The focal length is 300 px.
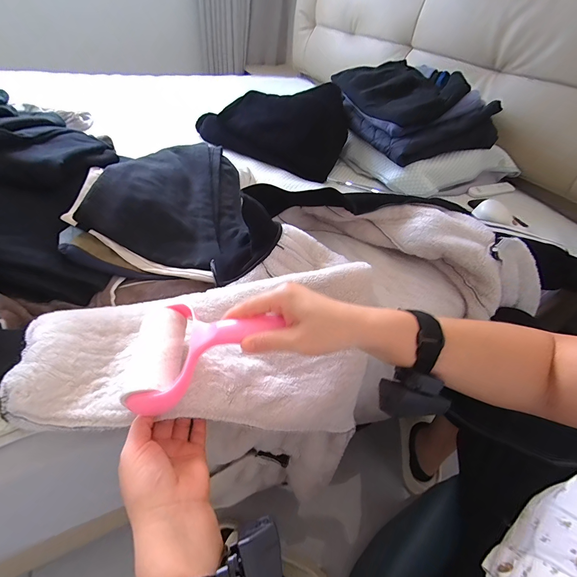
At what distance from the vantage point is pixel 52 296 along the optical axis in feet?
1.388

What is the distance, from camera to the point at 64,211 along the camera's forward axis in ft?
1.492

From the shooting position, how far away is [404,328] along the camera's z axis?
11.00 inches

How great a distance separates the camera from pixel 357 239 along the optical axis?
630 millimetres

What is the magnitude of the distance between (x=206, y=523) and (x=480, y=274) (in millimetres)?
530

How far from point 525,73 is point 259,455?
107.9cm

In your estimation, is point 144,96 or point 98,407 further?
point 144,96

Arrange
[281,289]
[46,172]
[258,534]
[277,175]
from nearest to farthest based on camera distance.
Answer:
[258,534] < [281,289] < [46,172] < [277,175]

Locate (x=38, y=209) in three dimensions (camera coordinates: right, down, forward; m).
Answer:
(-0.368, -0.116, 0.438)

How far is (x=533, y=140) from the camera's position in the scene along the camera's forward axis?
2.585 ft

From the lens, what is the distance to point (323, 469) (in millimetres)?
450

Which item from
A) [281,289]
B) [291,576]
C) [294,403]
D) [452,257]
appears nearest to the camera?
[281,289]

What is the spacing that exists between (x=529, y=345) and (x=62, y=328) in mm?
503

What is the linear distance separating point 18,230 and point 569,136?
3.844 ft

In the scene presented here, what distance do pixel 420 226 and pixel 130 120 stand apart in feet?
5.485

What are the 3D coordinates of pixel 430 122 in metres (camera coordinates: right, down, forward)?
(0.365, -0.428, 0.766)

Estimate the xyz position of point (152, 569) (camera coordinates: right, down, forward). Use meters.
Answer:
(-0.097, 0.200, 0.212)

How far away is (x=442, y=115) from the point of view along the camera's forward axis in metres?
0.753

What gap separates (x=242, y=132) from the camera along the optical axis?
3.130ft

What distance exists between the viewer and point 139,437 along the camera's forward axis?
27.4 cm

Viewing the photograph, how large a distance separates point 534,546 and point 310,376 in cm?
23.4

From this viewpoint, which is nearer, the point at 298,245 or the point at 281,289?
the point at 281,289

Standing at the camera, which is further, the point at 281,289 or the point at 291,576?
the point at 291,576
